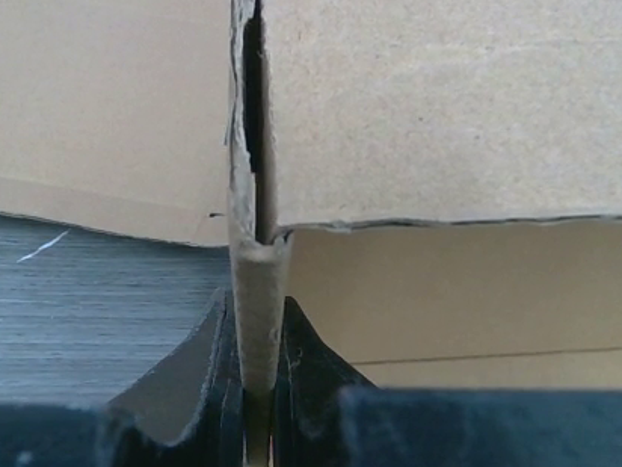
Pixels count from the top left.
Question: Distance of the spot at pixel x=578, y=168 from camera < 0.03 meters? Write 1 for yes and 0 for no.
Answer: 0

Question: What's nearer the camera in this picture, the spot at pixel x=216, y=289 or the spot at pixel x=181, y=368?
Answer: It looks like the spot at pixel x=181, y=368 is nearer.

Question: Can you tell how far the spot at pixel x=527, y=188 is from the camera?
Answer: I'd say 0.072 meters.

